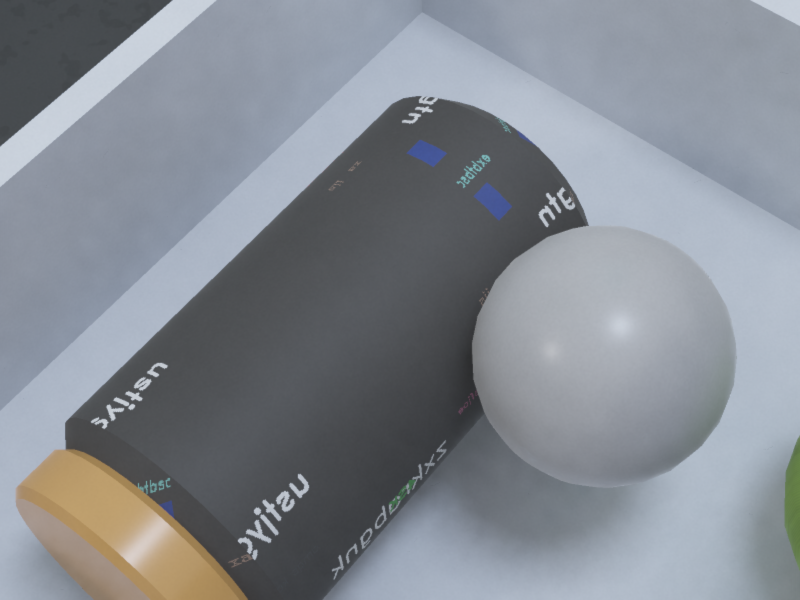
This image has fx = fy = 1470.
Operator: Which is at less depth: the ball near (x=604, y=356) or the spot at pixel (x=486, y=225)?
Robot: the ball near (x=604, y=356)
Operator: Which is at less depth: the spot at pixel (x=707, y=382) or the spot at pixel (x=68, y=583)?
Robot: the spot at pixel (x=707, y=382)
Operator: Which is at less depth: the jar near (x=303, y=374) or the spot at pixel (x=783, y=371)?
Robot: the jar near (x=303, y=374)
